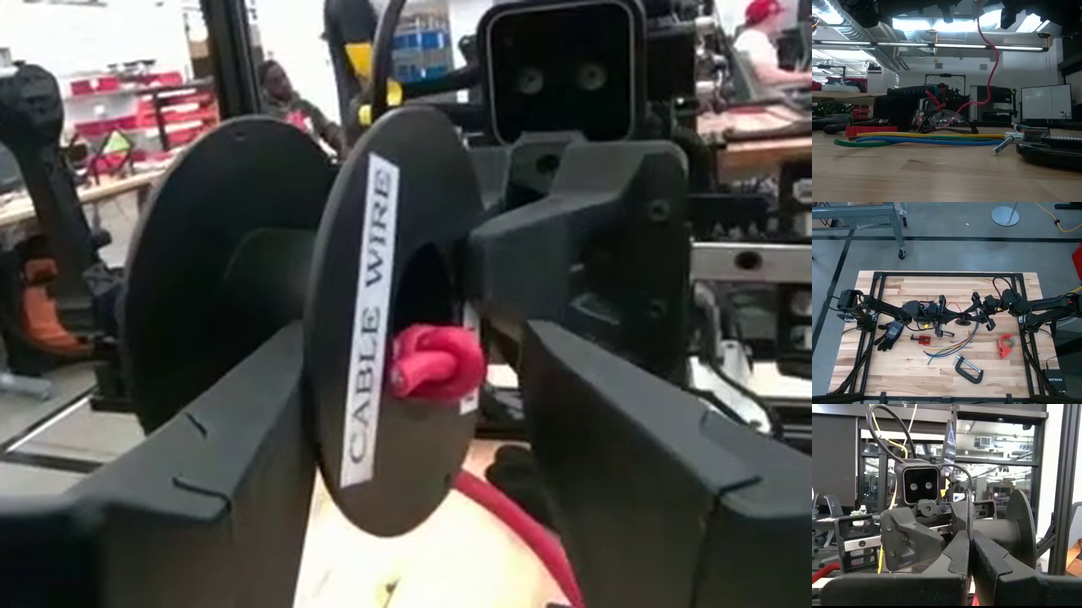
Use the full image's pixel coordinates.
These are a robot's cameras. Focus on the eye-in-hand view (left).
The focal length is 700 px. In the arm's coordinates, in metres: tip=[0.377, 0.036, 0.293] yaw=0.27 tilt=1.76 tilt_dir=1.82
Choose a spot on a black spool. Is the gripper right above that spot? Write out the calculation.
Black spool: at (381, 340)
Going straight down, the gripper lands at: (418, 357)
Offset right in the image ≈ -0.005 m
Offset up in the image ≈ -0.007 m (measured parallel to the ground, though from here the point appears above the landing spot)
Image right, in the arm's axes = (cos(yaw), sin(yaw)) = (cos(0.27), sin(0.27)) = (0.964, 0.267)
Image up, in the arm's axes = (-sin(yaw), cos(yaw)) = (-0.267, 0.964)
Move = offset right * image right + offset up * image up = -0.005 * (0.964, 0.267) + (-0.007) * (-0.267, 0.964) = (-0.003, -0.008) m
Target = tip + move = (0.377, 0.036) + (-0.003, -0.008) = (0.374, 0.028) m
Distance to move = sqrt((-0.003)^2 + (-0.008)^2) = 0.009 m
Lined up (within 0.02 m)? 0.009 < 0.02, so yes
